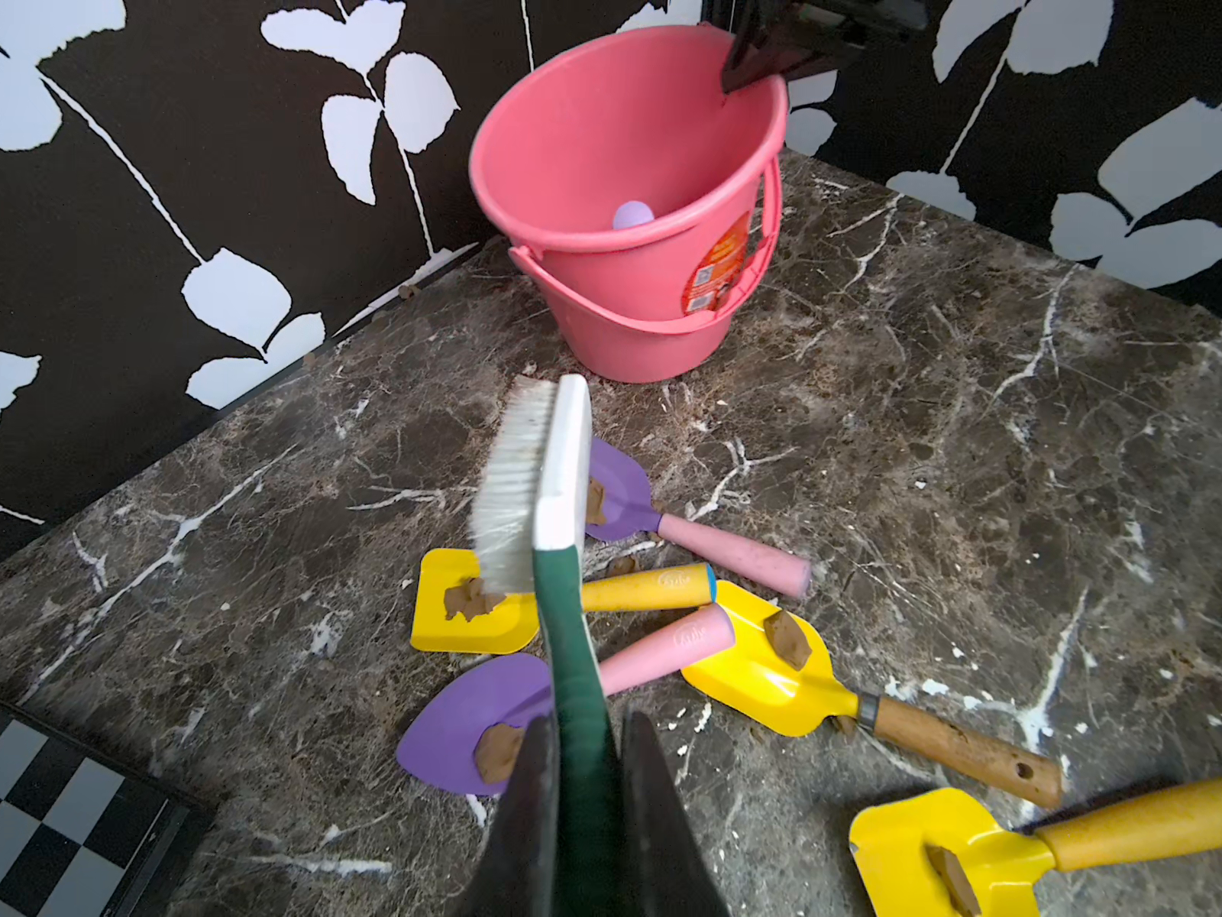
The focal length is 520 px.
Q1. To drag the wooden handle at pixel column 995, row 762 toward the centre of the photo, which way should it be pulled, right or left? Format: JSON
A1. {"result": "left"}

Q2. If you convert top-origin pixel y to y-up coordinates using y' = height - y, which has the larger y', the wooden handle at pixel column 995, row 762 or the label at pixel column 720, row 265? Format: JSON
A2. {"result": "the label"}

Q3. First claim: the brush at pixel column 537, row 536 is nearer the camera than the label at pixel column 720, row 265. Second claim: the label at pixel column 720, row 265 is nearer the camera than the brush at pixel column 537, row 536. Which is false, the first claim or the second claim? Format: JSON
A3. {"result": "the second claim"}

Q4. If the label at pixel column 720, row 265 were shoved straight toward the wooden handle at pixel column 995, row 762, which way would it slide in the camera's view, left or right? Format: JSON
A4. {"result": "right"}

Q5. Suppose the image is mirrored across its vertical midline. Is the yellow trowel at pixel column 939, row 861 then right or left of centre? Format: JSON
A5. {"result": "left"}

